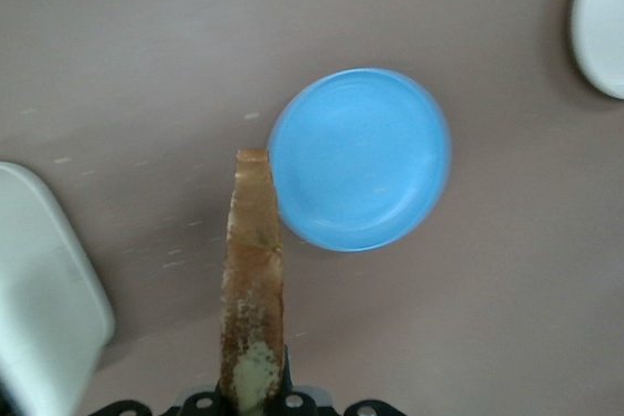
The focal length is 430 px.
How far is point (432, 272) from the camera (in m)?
0.546
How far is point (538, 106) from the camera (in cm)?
50.8
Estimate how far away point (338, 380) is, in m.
0.567
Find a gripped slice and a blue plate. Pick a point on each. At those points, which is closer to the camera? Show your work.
Gripped slice: pixel (251, 334), depth ≈ 11.4 cm
Blue plate: pixel (361, 144), depth ≈ 47.5 cm
Comparison: 11.4 < 47.5
Closer to the camera: gripped slice
